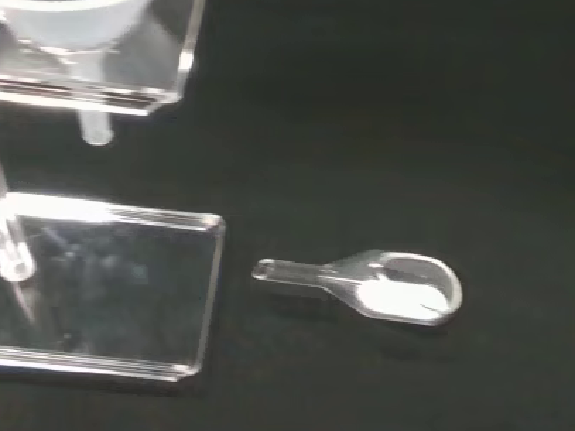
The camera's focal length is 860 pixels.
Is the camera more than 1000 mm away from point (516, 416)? no
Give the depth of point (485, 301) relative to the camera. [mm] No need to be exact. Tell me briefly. 455 mm, roughly.
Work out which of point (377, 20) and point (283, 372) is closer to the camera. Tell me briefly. Closer: point (283, 372)
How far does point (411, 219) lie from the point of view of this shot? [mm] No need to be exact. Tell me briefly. The depth is 484 mm.
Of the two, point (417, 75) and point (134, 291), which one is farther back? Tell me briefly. I think point (417, 75).
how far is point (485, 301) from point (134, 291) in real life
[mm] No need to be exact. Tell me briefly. That's roughly 183 mm.
